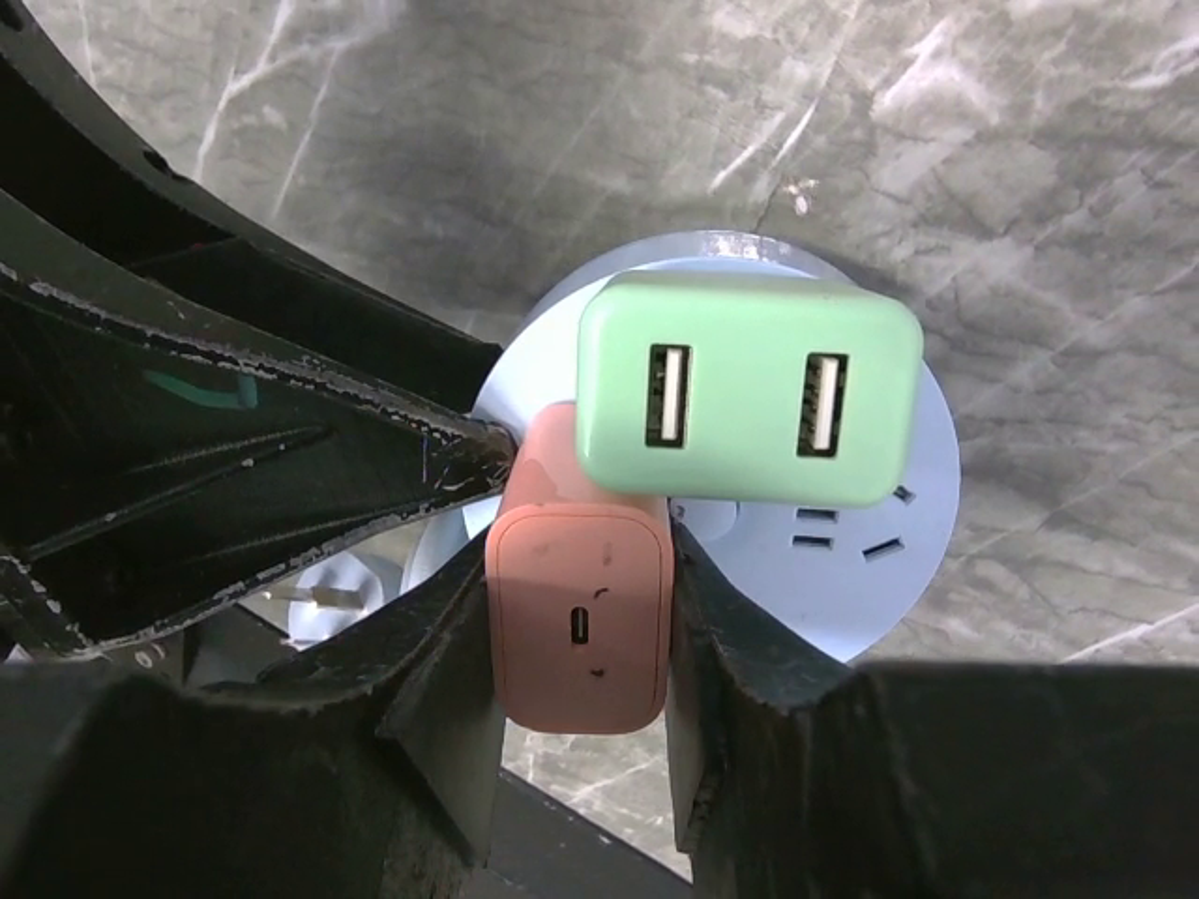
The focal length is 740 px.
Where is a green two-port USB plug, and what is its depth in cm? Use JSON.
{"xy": [750, 390], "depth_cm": 8.8}
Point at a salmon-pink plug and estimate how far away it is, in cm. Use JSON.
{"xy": [581, 600], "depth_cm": 10.9}
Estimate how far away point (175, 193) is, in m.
0.139
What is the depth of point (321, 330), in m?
0.153
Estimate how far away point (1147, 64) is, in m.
0.141
